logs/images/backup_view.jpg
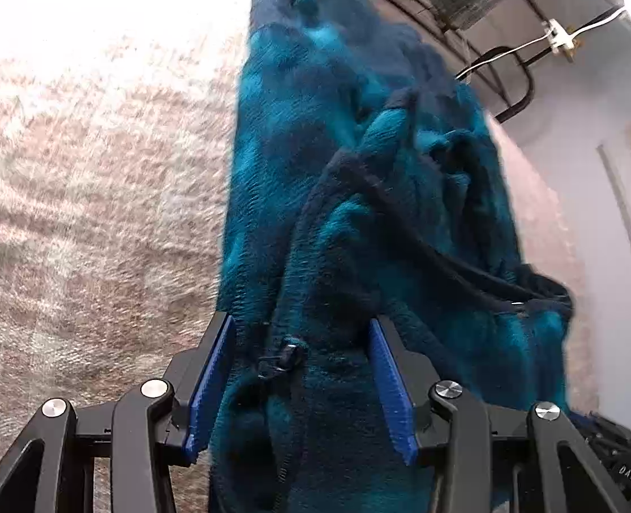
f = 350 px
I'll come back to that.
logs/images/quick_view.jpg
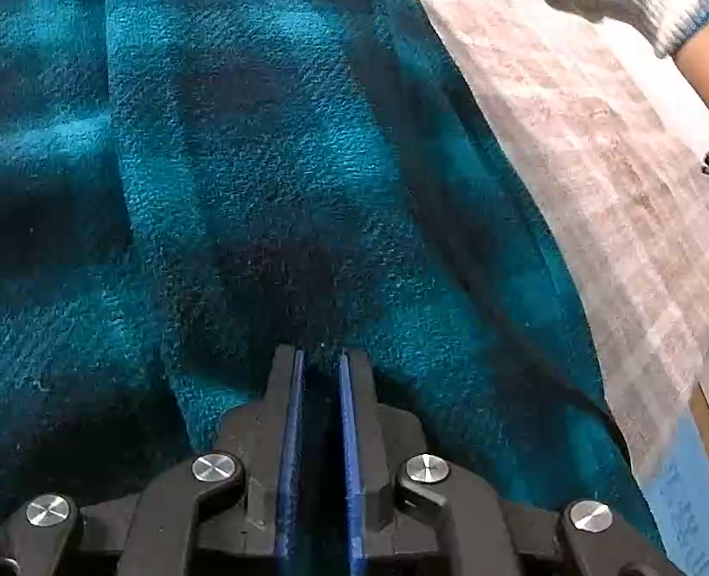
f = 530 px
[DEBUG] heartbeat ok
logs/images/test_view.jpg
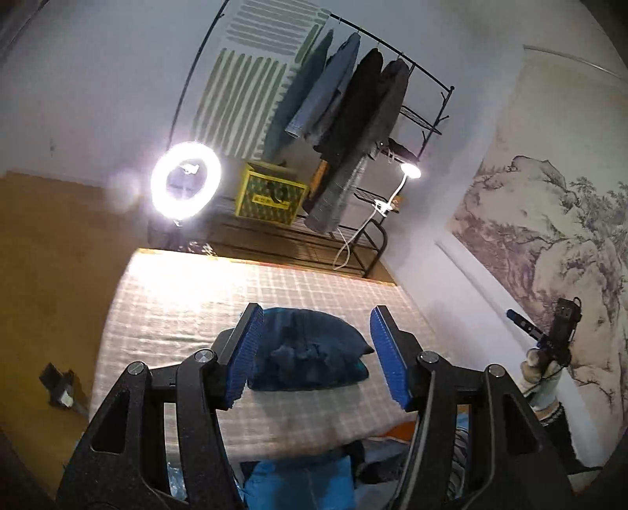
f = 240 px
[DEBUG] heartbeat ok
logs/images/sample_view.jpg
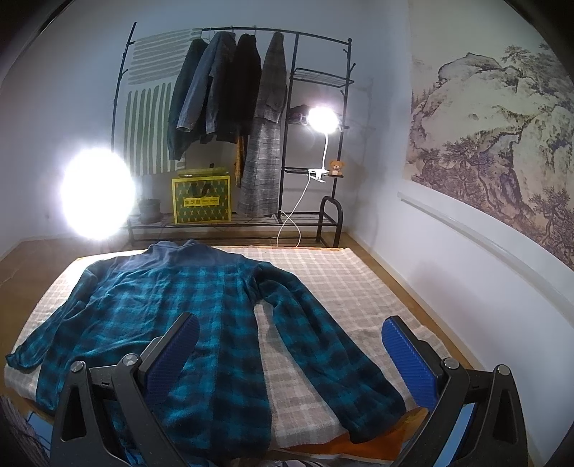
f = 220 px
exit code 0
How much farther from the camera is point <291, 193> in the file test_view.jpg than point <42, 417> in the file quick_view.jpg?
1149 mm.

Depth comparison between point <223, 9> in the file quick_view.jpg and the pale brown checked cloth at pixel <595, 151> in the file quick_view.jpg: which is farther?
The pale brown checked cloth at pixel <595, 151> in the file quick_view.jpg.

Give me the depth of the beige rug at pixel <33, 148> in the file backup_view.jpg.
118 mm.

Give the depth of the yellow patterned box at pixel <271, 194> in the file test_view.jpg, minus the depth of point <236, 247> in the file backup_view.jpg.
1076 mm.

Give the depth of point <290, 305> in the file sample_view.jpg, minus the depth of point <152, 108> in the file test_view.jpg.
-325 mm.

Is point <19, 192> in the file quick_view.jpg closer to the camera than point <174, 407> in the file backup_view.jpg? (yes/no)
No.

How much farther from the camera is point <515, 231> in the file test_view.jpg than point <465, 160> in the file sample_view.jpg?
367 mm.

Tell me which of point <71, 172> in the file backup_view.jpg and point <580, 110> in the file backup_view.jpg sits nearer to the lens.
Point <71, 172> in the file backup_view.jpg.

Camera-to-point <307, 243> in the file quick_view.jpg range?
137 mm.

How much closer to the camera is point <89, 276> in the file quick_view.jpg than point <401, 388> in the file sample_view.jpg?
205 mm.

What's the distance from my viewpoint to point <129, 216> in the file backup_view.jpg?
143 mm.

